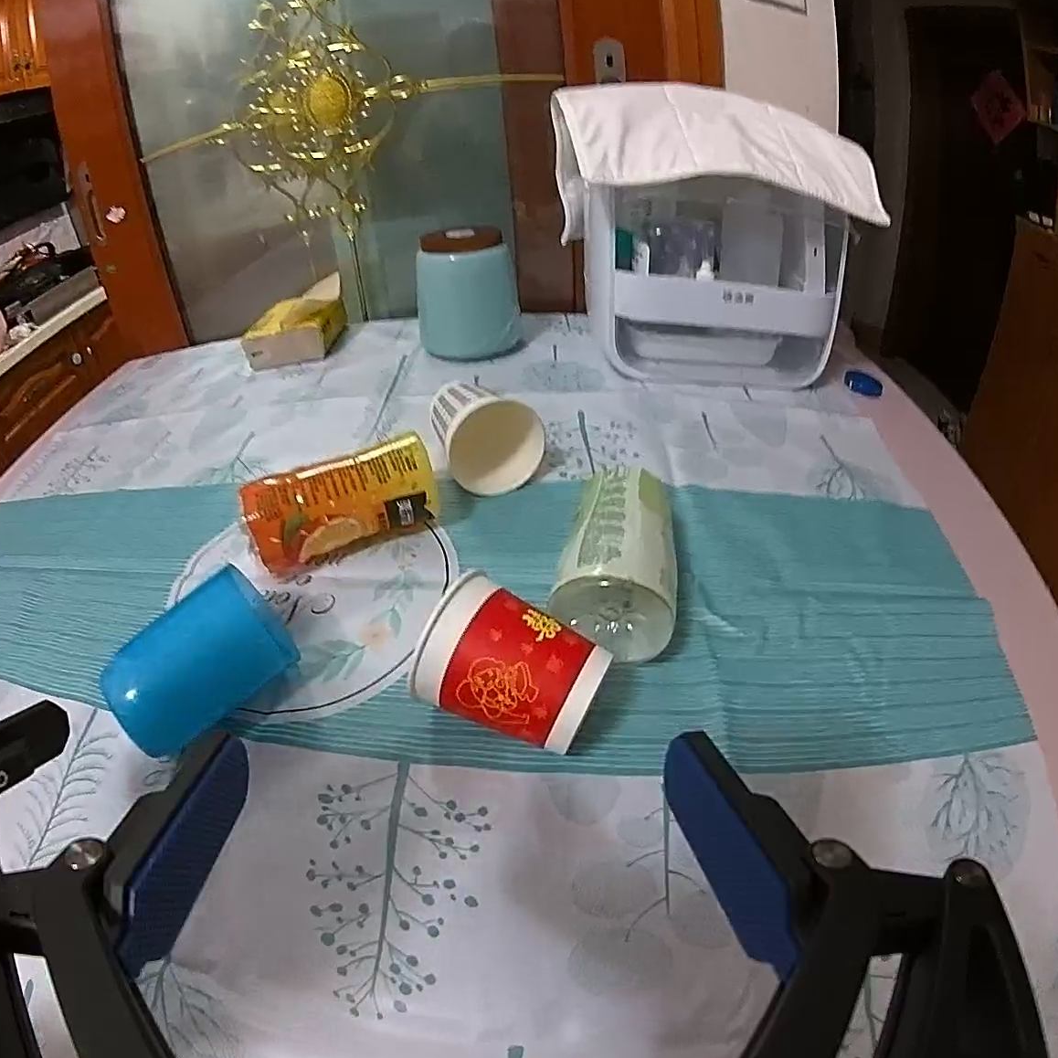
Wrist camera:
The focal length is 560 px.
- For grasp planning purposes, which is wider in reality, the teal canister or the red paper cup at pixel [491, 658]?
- The teal canister.
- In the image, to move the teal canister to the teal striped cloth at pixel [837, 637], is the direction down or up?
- Down.
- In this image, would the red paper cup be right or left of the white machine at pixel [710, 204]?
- Left.
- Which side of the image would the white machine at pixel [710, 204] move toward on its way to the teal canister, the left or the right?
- Left.
